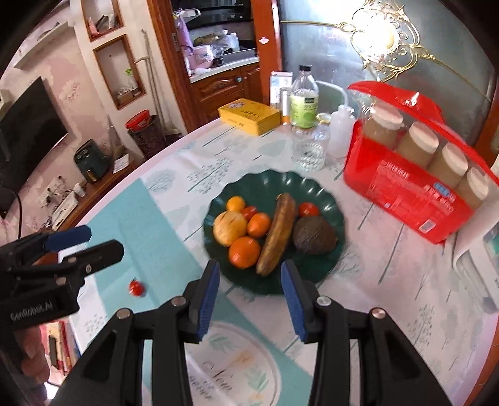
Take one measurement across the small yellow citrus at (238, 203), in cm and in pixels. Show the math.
Real size ≈ 3.4 cm
Edges: (226, 202), (245, 204)
Size in pixels = √((245 − 226)² + (204 − 202)²) = 19 px
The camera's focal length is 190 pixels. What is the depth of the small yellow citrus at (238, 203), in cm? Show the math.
Distance from the camera = focal length × real size ÷ size in pixels = 190 × 3.4 ÷ 19 = 34.0 cm
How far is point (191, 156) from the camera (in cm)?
48.1
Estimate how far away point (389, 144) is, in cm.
21.9
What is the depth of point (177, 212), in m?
0.377
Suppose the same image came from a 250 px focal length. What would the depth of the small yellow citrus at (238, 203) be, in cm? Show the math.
Distance from the camera = focal length × real size ÷ size in pixels = 250 × 3.4 ÷ 19 = 44.7 cm
